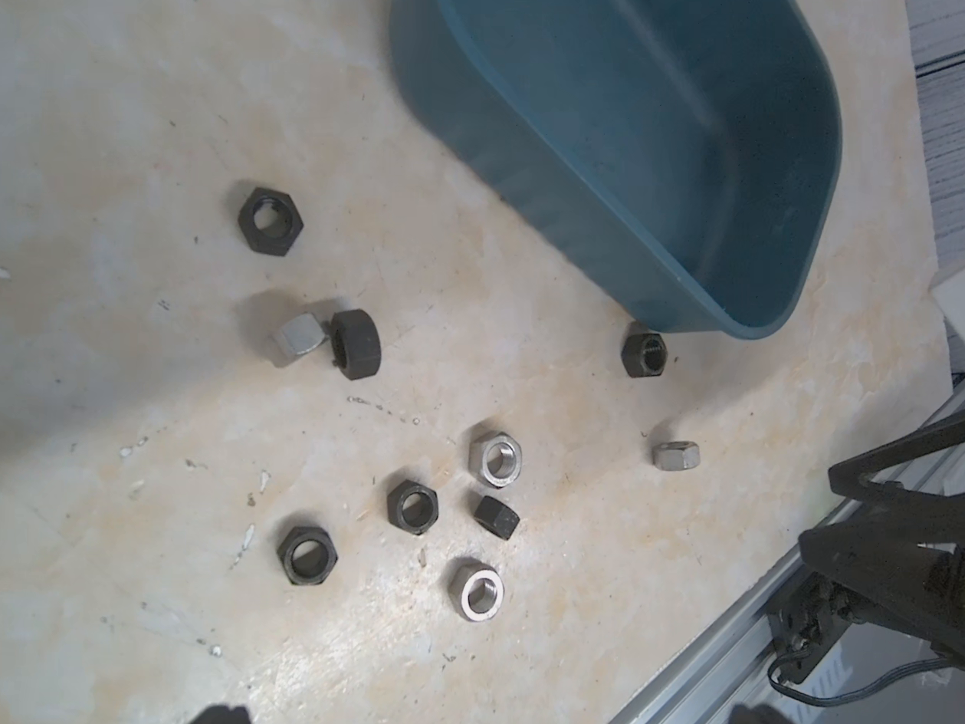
Cropping steadily from the right border, which object starts losing pixels first: the silver nut near (493, 449) or the black nut near (269, 238)?
the silver nut
From the camera's view, which side of the black nut near (269, 238) should you push, left or right, to slide it toward the silver nut near (493, 449)?
left
Which has less clearance from the photo's top edge, the black nut near (269, 238) or the silver nut near (493, 449)?
the black nut
